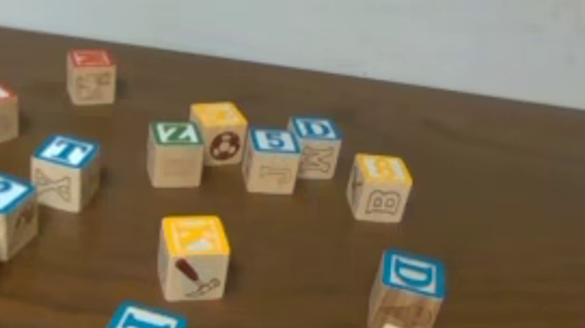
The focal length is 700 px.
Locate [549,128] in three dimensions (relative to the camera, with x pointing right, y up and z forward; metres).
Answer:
(0.217, 0.030, 0.612)

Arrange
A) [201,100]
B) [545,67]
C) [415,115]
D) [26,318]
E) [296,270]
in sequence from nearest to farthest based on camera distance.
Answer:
[26,318] → [296,270] → [201,100] → [415,115] → [545,67]

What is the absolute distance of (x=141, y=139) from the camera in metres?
0.470

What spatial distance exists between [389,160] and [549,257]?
0.377ft

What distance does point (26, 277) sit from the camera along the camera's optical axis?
0.338m

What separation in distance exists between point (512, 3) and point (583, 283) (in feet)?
0.893

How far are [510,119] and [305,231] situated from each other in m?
0.275

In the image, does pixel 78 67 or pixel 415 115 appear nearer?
pixel 78 67

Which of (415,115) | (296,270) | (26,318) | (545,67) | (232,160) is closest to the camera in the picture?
(26,318)

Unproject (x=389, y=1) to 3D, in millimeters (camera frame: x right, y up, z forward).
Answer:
(80, 136, 596)

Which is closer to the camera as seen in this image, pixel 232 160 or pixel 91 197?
pixel 91 197

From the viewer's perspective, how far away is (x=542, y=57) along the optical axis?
63.1 centimetres

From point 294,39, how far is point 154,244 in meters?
0.287

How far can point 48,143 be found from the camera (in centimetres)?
38.7

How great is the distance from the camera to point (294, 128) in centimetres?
45.6

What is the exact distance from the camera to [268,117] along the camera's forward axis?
0.533 m

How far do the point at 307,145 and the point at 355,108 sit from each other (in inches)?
5.24

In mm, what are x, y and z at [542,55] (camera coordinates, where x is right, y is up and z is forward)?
(218, 95, 630)

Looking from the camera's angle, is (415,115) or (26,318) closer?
(26,318)

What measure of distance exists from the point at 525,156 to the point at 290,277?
265 millimetres

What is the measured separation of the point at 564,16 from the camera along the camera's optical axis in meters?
0.612

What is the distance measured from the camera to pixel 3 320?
0.311 meters

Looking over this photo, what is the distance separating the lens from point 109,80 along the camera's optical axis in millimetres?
492
